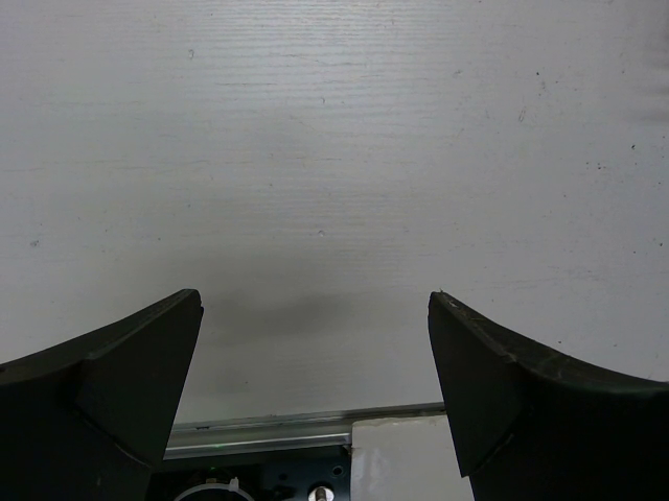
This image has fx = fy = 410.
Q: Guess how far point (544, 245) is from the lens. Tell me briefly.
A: Depth: 10.9 inches.
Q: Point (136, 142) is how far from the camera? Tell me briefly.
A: 9.1 inches or so.
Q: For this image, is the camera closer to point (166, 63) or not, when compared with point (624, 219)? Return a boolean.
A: True
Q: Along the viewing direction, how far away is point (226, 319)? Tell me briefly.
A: Around 10.5 inches.
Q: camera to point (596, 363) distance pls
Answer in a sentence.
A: I'd estimate 12.2 inches.
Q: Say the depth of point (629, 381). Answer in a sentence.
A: The depth is 2.7 inches.
